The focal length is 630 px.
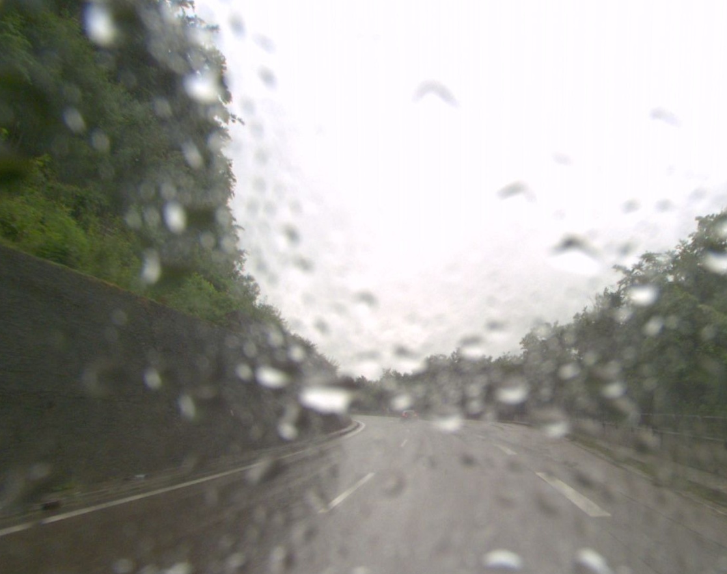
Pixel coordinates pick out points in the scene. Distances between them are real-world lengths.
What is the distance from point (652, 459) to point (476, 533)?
828 centimetres

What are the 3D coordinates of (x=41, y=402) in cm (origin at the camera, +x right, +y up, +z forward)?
(-614, -234, 1305)

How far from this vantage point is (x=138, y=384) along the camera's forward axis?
1733cm

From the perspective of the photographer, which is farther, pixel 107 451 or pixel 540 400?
pixel 540 400

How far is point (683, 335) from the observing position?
26.5 m

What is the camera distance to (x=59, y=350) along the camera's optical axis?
47.3 feet

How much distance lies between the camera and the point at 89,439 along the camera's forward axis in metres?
14.1

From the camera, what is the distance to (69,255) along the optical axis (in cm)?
1842

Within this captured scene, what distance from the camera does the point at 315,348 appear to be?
51.3 metres

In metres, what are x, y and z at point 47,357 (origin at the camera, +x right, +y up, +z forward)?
(-6.41, -1.58, 14.06)

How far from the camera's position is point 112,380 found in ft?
51.8

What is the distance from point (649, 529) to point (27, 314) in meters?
12.3

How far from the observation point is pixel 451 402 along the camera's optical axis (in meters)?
71.9

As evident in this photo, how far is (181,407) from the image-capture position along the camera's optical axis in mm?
19152

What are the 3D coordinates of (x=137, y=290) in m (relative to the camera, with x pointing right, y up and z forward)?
(-6.87, -0.30, 21.26)

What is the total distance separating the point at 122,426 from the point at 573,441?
62.0ft

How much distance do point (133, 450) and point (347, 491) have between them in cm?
656

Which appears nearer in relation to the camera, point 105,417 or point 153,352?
point 105,417

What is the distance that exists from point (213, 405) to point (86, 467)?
27.7ft

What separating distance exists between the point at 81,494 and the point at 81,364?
13.0ft

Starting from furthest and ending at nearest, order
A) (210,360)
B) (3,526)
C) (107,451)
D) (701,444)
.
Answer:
(210,360), (107,451), (701,444), (3,526)

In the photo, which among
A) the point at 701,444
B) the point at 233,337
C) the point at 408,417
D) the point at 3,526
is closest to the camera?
the point at 3,526

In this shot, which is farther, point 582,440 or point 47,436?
point 582,440
